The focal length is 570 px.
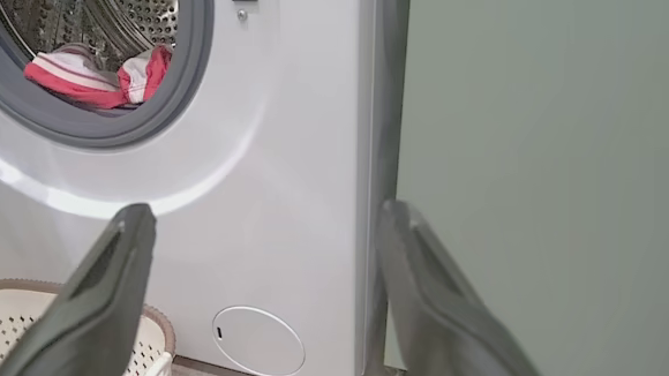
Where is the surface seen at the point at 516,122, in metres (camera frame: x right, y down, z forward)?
(0.143, -0.052, 0.470)

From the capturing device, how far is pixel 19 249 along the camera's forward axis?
695mm

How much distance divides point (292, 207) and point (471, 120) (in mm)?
183

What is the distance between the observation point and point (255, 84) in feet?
1.66

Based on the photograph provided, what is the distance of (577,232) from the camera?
50.9cm

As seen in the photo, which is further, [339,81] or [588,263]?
[588,263]

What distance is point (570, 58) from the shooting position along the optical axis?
17.20 inches

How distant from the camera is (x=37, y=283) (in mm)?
650

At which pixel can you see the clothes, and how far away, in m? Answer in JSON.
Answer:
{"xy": [102, 76], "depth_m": 0.647}

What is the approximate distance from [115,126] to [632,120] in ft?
1.56

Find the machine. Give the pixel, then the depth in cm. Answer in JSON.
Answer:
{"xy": [273, 59], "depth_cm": 48.2}

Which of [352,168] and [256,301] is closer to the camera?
[352,168]

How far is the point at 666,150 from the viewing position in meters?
0.46

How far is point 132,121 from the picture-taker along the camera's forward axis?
1.864ft

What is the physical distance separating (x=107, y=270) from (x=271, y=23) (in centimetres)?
41.5

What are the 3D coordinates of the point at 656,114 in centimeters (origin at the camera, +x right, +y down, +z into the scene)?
(23.7, -5.4, 44.5)

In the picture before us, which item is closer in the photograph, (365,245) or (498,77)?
(498,77)

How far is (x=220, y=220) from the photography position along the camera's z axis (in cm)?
57.8

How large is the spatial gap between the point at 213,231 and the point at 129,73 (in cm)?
21.2
